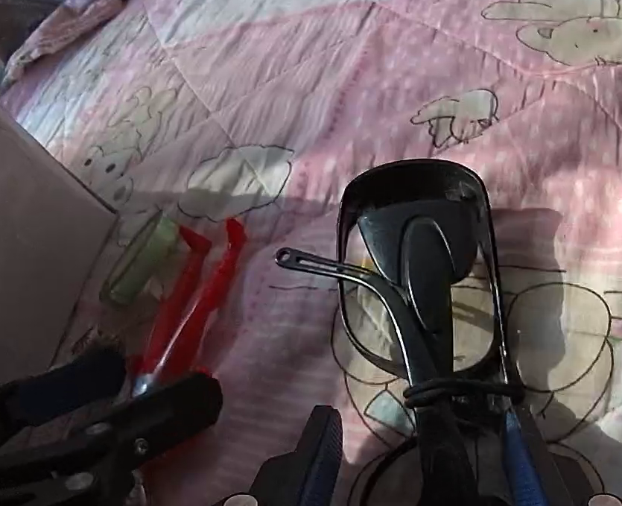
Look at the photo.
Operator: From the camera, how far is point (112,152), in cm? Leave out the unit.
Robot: 29.6
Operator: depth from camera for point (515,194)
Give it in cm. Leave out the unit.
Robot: 15.0
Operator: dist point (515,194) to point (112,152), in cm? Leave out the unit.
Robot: 26.2
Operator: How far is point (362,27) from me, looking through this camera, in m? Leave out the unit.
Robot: 0.246
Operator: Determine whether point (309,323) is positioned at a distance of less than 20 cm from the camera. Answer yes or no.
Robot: Yes.
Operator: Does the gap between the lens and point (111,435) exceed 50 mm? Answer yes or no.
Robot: Yes.
